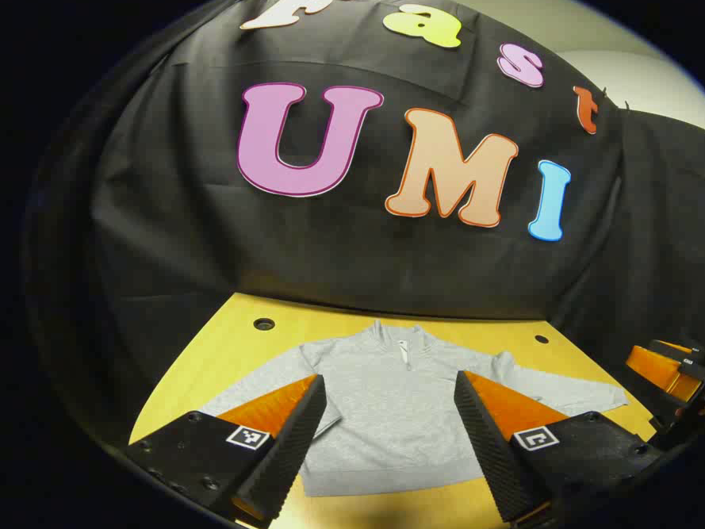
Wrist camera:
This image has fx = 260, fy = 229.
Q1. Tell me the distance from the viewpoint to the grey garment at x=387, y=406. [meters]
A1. About 0.382 m.

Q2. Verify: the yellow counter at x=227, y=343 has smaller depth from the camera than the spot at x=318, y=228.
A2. Yes.

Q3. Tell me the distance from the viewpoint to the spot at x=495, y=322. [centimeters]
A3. About 71.8 cm.

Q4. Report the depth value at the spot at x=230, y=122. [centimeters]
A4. About 46.3 cm.

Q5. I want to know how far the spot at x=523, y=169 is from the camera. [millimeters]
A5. About 520 mm.

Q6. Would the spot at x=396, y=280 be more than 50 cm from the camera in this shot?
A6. Yes.

